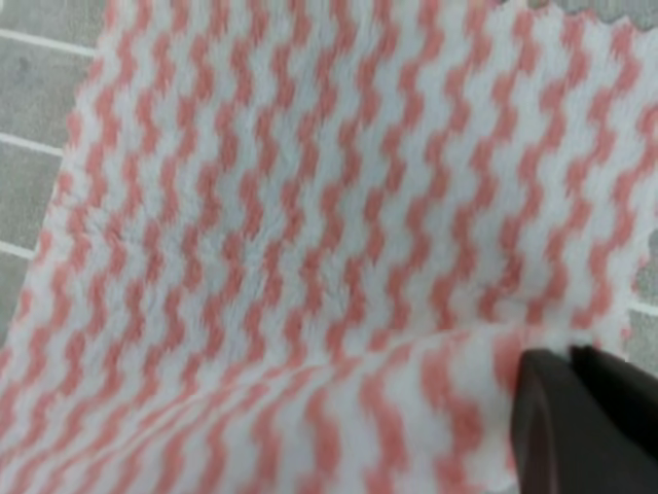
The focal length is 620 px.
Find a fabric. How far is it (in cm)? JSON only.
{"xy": [308, 206], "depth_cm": 21.3}
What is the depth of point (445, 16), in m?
0.212
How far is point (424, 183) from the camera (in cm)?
20.7
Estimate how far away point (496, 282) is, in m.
0.200
